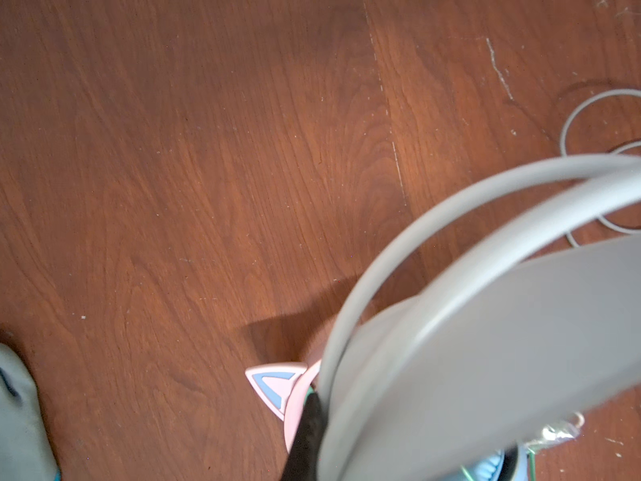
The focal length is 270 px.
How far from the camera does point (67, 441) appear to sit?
0.27 m

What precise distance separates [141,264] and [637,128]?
451mm

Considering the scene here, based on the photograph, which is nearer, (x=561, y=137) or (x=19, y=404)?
(x=561, y=137)

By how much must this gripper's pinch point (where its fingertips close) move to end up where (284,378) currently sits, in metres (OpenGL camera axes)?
(-0.031, -0.051, -0.126)

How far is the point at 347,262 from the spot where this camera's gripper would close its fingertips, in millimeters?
157

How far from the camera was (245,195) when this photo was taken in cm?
24.2

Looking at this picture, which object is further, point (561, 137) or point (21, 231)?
point (21, 231)

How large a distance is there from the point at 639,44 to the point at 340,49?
0.820ft

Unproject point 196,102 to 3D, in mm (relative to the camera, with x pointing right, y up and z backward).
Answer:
(-105, 109, -237)

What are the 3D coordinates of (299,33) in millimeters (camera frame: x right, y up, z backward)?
(-18, 161, -231)

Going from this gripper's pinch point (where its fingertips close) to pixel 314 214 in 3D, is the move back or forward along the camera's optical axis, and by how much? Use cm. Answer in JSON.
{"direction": "forward", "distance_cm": 14.9}

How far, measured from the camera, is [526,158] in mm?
233

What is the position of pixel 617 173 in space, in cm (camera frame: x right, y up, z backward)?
(5.9, 1.2, -5.2)

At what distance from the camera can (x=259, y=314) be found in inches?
9.86

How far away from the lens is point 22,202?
24.9 centimetres

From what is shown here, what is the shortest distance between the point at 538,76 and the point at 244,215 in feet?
0.91

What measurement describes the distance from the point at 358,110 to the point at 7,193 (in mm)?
316

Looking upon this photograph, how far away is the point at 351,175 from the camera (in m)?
0.24

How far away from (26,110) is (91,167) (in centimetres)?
6.8

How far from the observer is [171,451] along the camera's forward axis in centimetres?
26.5

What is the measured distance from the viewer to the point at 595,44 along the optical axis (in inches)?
8.82

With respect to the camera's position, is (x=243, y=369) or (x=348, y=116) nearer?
(x=348, y=116)

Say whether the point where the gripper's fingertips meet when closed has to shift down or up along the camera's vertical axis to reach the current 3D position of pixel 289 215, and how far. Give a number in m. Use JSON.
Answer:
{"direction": "up", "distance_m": 0.074}

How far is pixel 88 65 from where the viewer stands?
0.24m

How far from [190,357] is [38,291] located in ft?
0.49
